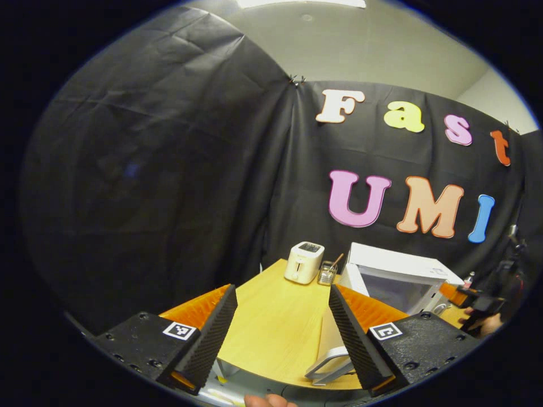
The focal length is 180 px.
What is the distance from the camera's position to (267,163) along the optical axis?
36.25 inches

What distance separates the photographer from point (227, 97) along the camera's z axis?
59.6 cm

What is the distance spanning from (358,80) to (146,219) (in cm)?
148.2

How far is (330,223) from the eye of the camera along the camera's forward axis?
33.81 inches

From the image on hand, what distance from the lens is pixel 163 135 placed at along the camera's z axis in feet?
1.433

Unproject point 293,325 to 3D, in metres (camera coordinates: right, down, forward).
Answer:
(0.054, 0.399, 0.405)

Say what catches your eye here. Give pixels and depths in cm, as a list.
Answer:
- toaster (304, 262): 65.6 cm

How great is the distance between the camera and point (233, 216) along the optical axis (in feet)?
2.505

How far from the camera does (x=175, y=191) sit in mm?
516

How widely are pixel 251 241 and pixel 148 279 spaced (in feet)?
1.871

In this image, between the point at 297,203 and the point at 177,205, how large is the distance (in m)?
0.610

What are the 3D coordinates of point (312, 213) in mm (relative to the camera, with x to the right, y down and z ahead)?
(210, 61, 908)

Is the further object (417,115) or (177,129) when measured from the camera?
(417,115)

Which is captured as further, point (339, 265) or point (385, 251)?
point (339, 265)

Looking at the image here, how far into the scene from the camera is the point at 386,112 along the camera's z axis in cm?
73.8

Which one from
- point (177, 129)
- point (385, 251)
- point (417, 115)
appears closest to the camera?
point (177, 129)

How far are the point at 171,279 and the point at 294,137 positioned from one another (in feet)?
3.337

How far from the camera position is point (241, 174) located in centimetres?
77.0
